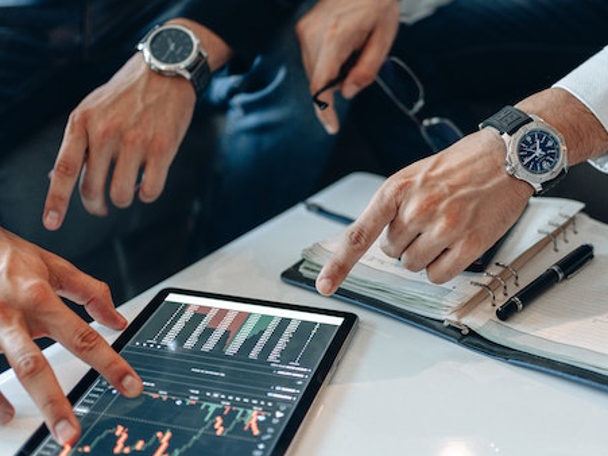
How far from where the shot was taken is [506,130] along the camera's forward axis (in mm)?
755

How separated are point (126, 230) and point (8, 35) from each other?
34 cm

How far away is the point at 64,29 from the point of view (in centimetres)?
112

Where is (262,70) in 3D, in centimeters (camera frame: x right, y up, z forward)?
(-6, 23, 116)

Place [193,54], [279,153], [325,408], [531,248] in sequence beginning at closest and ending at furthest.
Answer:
[325,408]
[531,248]
[193,54]
[279,153]

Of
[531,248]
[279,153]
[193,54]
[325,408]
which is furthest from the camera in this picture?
[279,153]

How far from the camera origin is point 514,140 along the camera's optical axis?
748 mm

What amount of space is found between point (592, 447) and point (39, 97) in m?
0.89

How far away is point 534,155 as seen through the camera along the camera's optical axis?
74 cm

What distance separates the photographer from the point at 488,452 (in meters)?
0.59

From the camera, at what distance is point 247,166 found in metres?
1.24

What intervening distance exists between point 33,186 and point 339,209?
43 centimetres

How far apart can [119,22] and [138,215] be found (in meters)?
0.31

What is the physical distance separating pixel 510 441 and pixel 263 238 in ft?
1.49

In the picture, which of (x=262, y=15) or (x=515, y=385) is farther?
(x=262, y=15)

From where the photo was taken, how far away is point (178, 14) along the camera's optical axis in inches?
43.7

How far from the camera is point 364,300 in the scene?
788mm

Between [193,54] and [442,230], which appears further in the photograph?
[193,54]

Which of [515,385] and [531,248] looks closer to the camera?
[515,385]

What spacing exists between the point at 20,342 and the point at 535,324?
447 mm

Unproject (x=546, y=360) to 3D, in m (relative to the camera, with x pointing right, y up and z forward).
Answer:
(0.21, -0.12, 0.66)

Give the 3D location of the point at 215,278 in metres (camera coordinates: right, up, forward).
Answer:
(-0.10, -0.06, 0.89)

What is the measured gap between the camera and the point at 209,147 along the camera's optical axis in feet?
4.36
